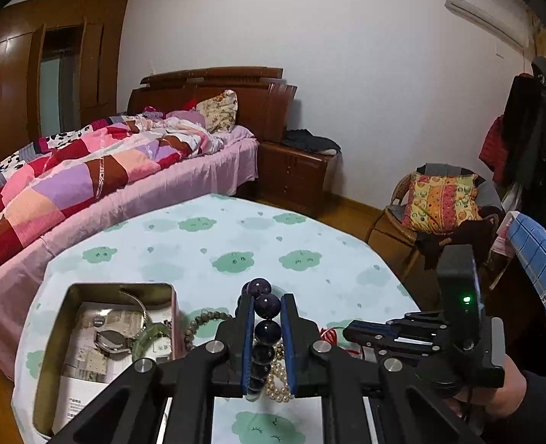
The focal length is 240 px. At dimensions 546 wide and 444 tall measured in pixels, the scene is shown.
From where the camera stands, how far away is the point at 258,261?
1.192 ft

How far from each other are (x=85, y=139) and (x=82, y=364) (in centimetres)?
123.5

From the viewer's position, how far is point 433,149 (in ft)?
4.788

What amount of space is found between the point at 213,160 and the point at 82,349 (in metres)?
1.251

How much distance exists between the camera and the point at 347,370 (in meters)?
0.062

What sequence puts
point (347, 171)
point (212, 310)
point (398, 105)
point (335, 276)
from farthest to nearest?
point (347, 171), point (398, 105), point (335, 276), point (212, 310)

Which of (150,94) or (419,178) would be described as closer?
(419,178)

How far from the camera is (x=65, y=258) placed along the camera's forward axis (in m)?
0.284

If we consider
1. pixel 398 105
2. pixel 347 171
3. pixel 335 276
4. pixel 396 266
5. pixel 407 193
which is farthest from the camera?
pixel 347 171

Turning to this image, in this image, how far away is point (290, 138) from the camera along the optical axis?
5.654 ft

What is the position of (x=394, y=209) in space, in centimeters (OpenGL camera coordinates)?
(62.0, 7.1, -108.7)

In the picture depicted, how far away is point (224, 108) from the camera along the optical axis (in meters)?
1.658

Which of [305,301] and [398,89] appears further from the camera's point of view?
[398,89]

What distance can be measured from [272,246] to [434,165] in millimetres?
1219

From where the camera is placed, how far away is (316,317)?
0.938 ft

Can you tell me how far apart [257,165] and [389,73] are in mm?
1283

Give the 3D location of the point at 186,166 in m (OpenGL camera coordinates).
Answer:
(-0.454, 0.300, -1.160)

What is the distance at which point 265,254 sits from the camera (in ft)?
1.249

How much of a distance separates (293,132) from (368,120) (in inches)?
24.17

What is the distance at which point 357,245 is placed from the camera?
426 mm

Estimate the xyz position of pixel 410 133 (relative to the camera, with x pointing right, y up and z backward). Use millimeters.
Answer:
(1062, 701, -1497)

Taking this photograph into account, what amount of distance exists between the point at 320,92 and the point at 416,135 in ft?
2.710
